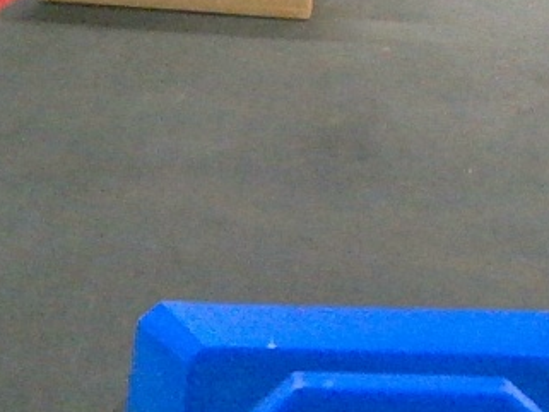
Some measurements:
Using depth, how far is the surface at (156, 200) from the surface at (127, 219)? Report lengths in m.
0.040 m
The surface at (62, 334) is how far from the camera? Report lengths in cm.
44.3 cm
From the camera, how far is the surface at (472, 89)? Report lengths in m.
0.908 m
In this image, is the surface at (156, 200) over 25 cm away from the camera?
Yep
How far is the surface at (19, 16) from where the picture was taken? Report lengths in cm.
111.3 cm
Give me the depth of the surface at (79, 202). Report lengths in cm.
59.4 cm
